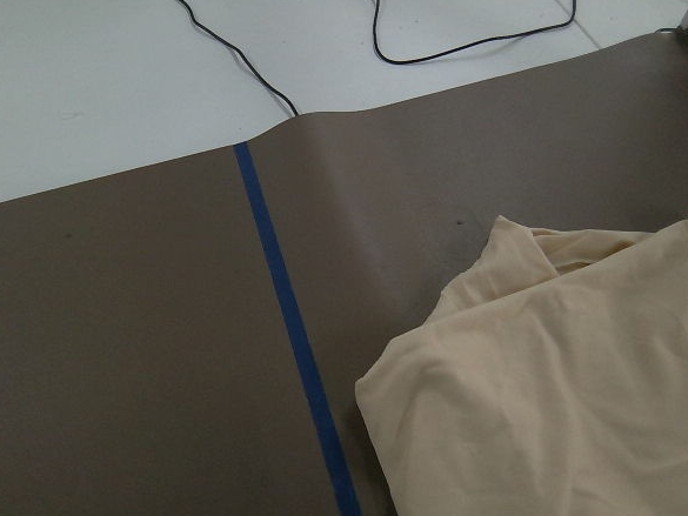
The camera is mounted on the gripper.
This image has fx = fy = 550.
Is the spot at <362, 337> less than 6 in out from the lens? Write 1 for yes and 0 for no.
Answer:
0
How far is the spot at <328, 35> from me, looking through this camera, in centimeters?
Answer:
62.1 cm
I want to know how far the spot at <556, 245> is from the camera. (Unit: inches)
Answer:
13.1 in
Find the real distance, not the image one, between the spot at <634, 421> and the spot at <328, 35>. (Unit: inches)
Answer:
19.9 in
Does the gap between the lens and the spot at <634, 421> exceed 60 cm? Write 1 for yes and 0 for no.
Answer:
0
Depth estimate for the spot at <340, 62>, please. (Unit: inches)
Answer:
23.5 in
